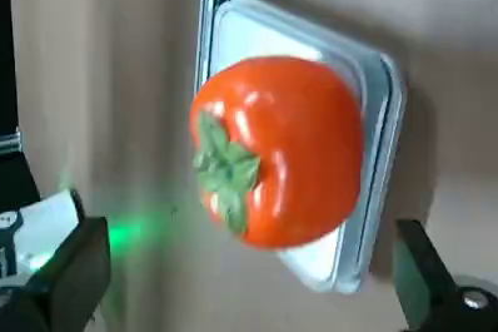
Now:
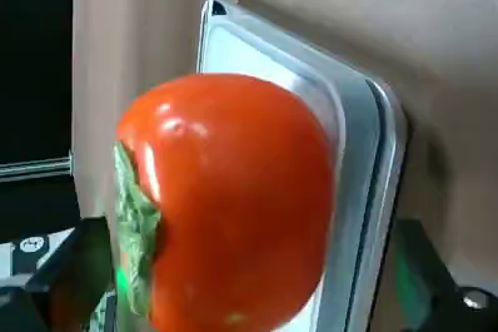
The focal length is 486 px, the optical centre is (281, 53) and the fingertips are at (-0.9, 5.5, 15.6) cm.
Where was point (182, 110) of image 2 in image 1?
[257, 85]
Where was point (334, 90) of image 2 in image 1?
[357, 64]
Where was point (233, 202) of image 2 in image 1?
[302, 147]
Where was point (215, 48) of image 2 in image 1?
[229, 30]
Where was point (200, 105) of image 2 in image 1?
[269, 80]
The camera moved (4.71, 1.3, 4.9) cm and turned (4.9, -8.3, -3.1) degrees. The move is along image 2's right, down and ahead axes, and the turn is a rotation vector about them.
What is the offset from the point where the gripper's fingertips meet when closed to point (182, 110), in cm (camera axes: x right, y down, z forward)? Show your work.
Match in image 1: (257, 85)
Lens distortion: small
Without the rotation = (257, 85) rotated by (-4.9, 8.3, 3.1) degrees = (325, 128)
Disparity in x = 325 - 182 = 143 px
Pixels from centre = 325 - 281 = 44 px
Depth = (focal length * move right - pixels from centre * move ahead) / disparity = (486 * 4.71 - 44 * 4.9) / 143 = (2289.06 - 215.6) / 143 = 2073.46 / 143 = 14.5 cm
Right of the camera = (x - centre x) * depth / focal length = (182 - 281) * 14.5 / 486 = -3.0 cm
Down from the camera = (y - centre y) * depth / focal length = (110 - 53) * 14.5 / 486 = 1.7 cm
From the fingertips = (right, down, depth) - fingertips = (-3.0, 1.7, 14.5) - (-0.9, 5.5, 15.6) = (-2.1, -3.8, -1.1) cm
Between the fingers? no
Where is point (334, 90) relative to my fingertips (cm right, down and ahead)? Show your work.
Match in image 1: (357, 64)
Lens distortion: small
Without the rotation = (357, 64) rotated by (-4.9, 8.3, 3.1) degrees = (430, 113)
Disparity in x = 430 - 334 = 96 px
Pixels from centre = 430 - 281 = 149 px
Depth = (focal length * move right - pixels from centre * move ahead) / disparity = (486 * 4.71 - 149 * 4.9) / 96 = (2289.06 - 730.1) / 96 = 1558.96 / 96 = 16.2 cm
Right of the camera = (x - centre x) * depth / focal length = (334 - 281) * 16.2 / 486 = 1.8 cm
Down from the camera = (y - centre y) * depth / focal length = (90 - 53) * 16.2 / 486 = 1.2 cm
From the fingertips = (right, down, depth) - fingertips = (1.8, 1.2, 16.2) - (-0.9, 5.5, 15.6) = (2.7, -4.3, 0.6) cm
Between the fingers? no
